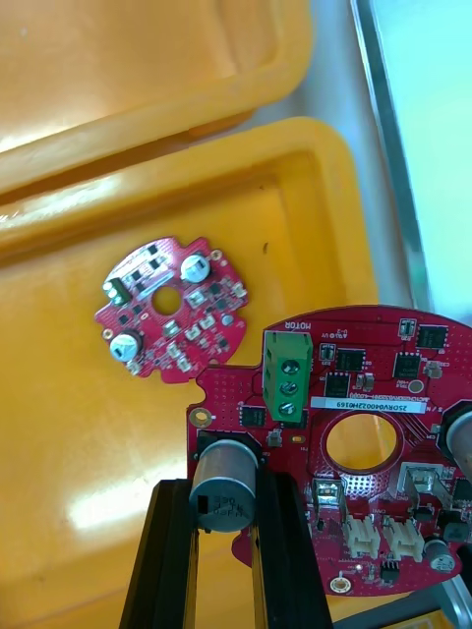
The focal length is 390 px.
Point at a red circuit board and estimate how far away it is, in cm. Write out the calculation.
Position in the image: (206, 319)
Edge pixels: (131, 338), (234, 269)
Span in the image = √((234 - 131)² + (338 - 269)²) = 124 px
Physical span ≈ 7.5 cm
Distance from the camera = focal length × physical span / span in the image = 390 × 7.5 / 124 = 23.6 cm
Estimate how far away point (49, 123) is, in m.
0.216
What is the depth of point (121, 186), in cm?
16.9
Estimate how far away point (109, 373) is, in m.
0.256
